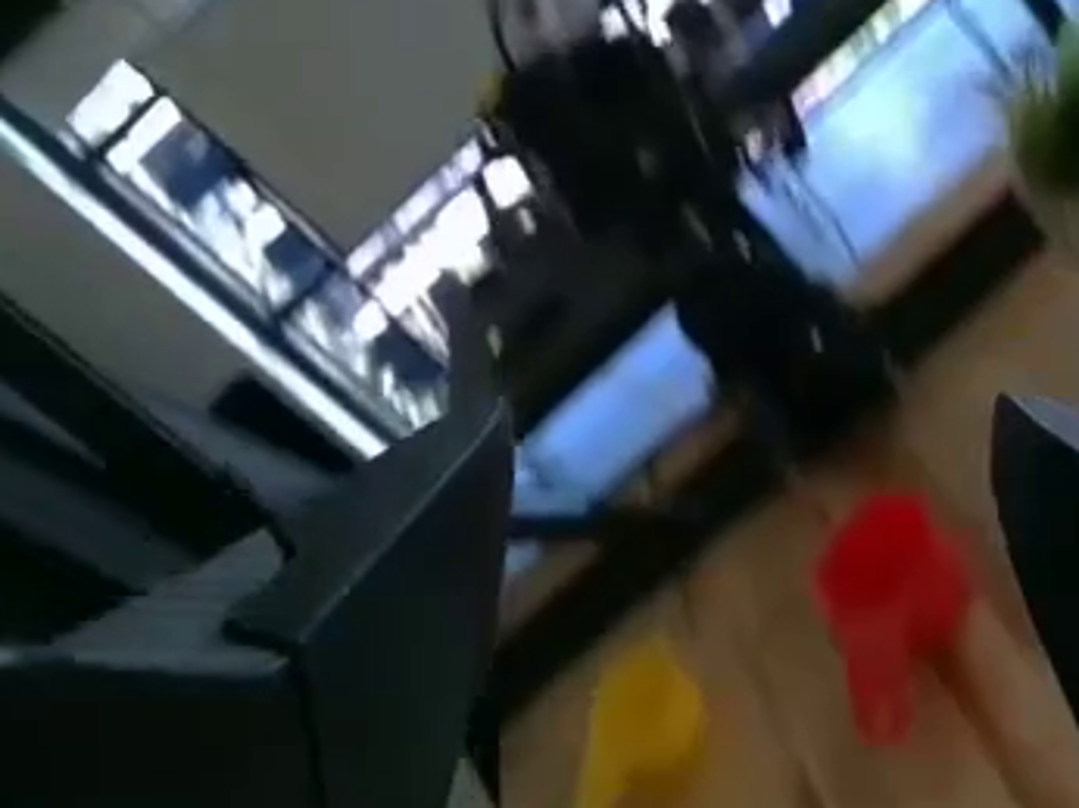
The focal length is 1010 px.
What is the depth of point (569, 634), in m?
0.786
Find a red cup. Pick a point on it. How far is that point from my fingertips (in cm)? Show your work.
Where the fingertips would meet: pixel (764, 435), depth ≈ 10.9 cm
Red cup: pixel (893, 584), depth ≈ 54.9 cm
Ahead = object depth - fingertip depth = 54.9 - 10.9 = 44.0 cm
Right of the fingertips ≈ 11.3 cm
Down from the fingertips ≈ 15.6 cm
Straight-line distance = √(ahead² + right² + down²) = √(44.0² + 11.3² + 15.6²) = 48.0 cm
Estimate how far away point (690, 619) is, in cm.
71.7
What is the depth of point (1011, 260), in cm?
76.0
